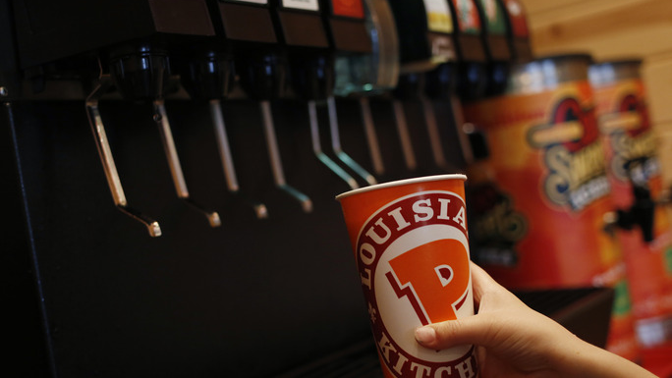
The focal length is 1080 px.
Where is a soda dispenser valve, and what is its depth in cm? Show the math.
Location: (215, 88)
Edge pixels: (201, 51), (258, 218)
Span in pixels = √((258 − 201)² + (218 − 51)²) = 176 px
Physical span ≈ 16.1 cm
Distance = focal length × physical span / span in pixels = 1080 × 16.1 / 176 = 98.8 cm
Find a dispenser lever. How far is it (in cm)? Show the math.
Location: (109, 159)
Edge pixels: (89, 94), (152, 236)
Span in pixels = √((152 − 89)² + (236 − 94)²) = 155 px
Physical span ≈ 13.9 cm
Distance = focal length × physical span / span in pixels = 1080 × 13.9 / 155 = 96.9 cm
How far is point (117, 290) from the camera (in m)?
1.022
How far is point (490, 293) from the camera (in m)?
0.891
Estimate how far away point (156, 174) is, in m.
1.073
